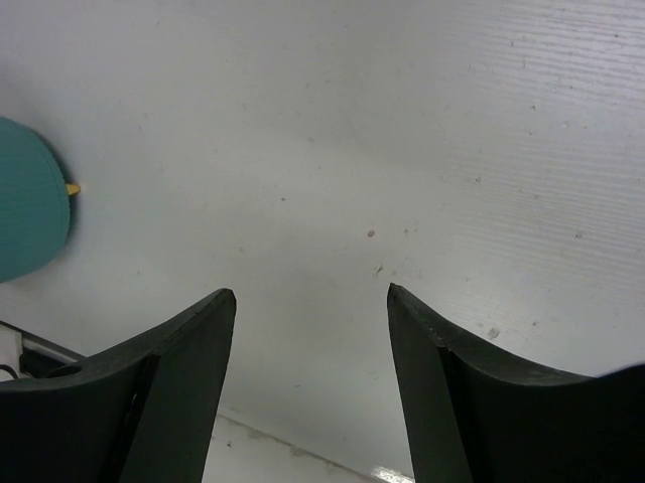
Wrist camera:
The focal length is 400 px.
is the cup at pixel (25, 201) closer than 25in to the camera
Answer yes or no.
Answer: Yes.
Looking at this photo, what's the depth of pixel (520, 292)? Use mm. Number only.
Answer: 262
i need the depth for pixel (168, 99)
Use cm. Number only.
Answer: 30.9
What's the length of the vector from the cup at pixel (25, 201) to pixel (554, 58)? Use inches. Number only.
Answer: 15.0
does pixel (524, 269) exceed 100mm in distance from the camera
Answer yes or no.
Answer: Yes.
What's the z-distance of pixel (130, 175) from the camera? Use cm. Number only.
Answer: 33.8
